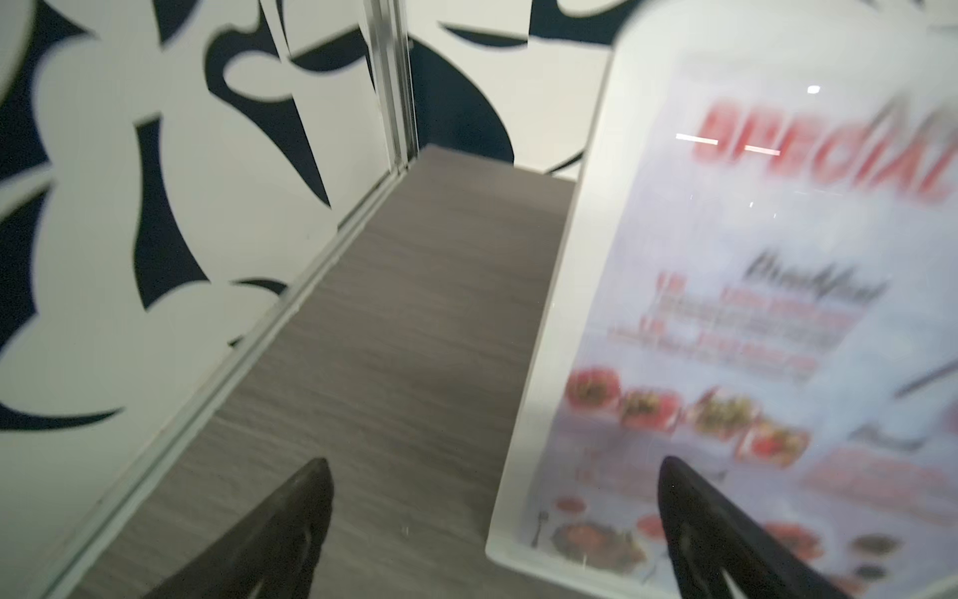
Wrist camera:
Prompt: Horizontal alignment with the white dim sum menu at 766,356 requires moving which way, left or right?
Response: right

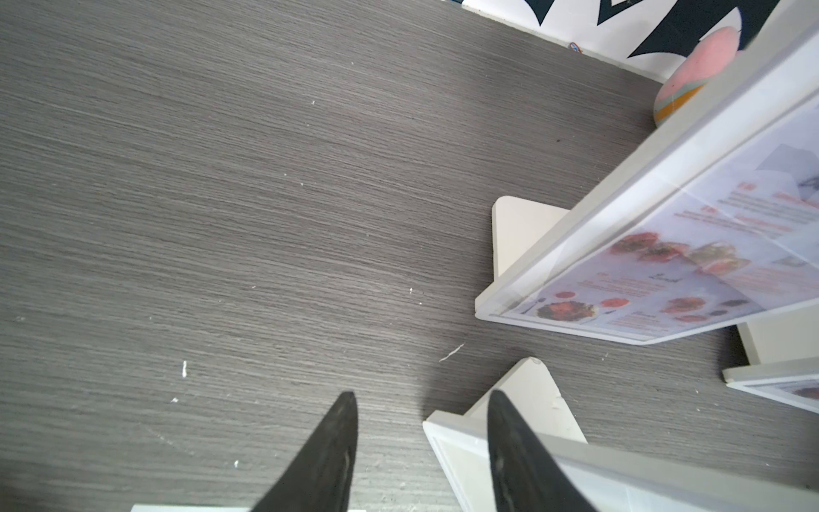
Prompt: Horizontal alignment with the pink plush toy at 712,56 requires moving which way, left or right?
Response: right

